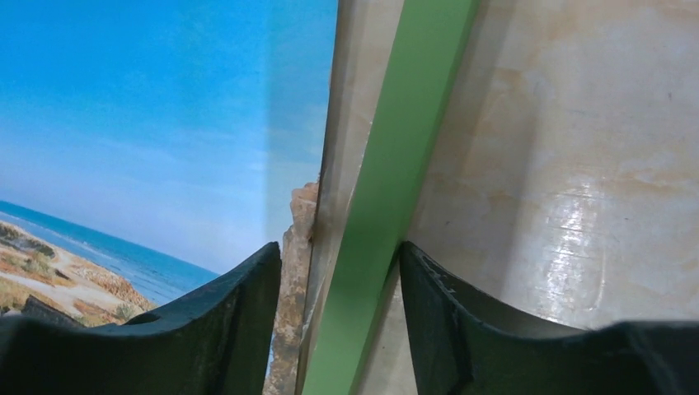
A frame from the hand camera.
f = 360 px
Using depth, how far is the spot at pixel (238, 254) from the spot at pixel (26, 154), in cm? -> 18 cm
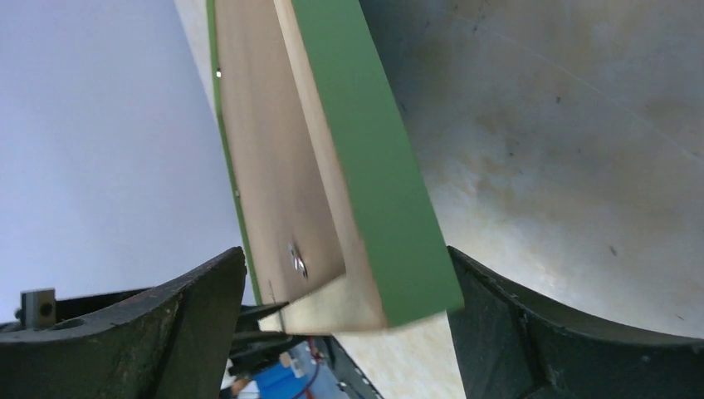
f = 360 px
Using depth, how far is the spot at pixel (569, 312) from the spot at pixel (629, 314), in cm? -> 7 cm
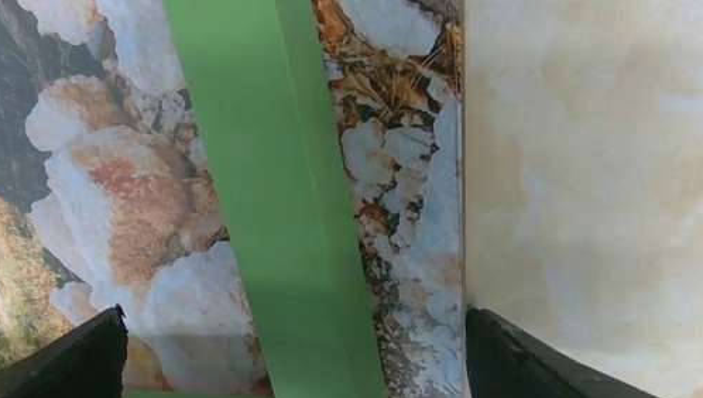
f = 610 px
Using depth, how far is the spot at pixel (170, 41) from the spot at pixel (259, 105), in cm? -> 3 cm
